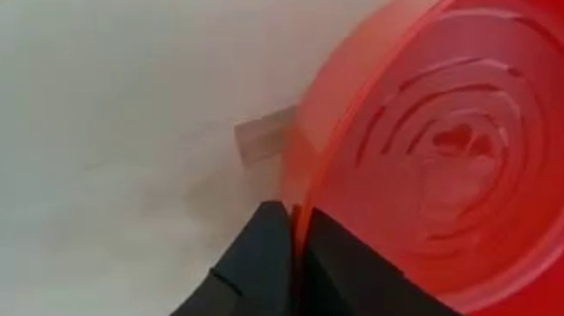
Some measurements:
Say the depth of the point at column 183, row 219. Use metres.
0.149 metres

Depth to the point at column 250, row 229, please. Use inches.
3.7 inches

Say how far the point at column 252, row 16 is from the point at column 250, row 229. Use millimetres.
65 millimetres

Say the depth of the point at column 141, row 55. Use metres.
0.132 metres

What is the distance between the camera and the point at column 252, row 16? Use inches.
5.4 inches

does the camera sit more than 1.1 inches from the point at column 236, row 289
Yes

